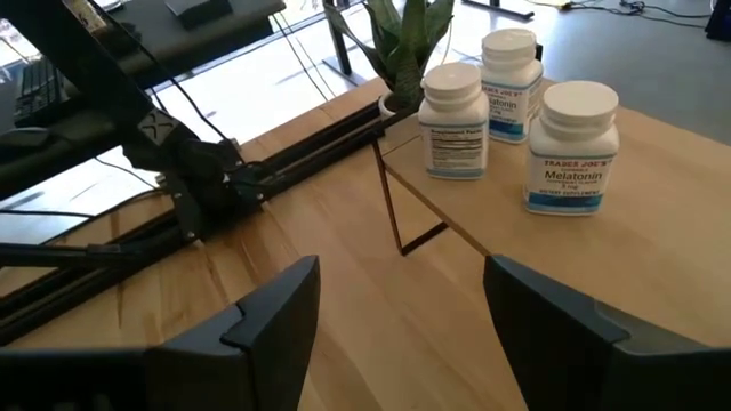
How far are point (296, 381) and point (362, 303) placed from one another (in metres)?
0.333

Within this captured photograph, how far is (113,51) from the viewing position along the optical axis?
0.734 meters

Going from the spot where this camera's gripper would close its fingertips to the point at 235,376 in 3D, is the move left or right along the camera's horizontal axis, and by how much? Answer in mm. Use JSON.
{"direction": "left", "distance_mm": 30}

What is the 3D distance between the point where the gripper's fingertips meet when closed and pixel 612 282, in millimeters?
171

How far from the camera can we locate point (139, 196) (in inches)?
24.29

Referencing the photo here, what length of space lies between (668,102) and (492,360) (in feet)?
6.834

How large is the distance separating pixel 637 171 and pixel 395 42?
0.317 metres

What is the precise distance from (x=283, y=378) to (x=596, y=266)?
21.6 centimetres

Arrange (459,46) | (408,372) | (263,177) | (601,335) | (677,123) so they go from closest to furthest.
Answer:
(601,335) < (408,372) < (263,177) < (677,123) < (459,46)

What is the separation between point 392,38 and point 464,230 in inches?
12.05

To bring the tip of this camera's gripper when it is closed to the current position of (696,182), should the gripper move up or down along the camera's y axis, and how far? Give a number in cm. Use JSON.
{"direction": "up", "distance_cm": 3.6}

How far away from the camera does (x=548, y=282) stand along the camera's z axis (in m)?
0.085

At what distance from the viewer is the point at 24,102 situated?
0.790 meters

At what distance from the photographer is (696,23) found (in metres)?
2.247

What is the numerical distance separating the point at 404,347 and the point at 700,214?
0.848ft

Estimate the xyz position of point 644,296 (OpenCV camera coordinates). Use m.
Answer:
(0.153, 0.051, 0.207)

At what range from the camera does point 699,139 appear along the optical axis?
0.279m

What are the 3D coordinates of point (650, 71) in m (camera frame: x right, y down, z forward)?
(1.509, -0.740, 2.001)

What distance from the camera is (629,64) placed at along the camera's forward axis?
2089 millimetres

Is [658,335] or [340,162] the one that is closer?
[658,335]

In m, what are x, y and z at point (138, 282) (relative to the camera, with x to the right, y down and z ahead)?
(-0.317, 0.102, 0.496)

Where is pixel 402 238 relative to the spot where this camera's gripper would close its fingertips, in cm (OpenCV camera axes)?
(2.5, 2.0, 35.1)

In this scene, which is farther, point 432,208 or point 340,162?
point 340,162

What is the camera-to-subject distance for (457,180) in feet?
0.980

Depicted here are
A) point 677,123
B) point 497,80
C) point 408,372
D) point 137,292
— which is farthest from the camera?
point 677,123

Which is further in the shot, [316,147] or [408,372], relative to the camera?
[316,147]

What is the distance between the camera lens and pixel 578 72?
212.9cm
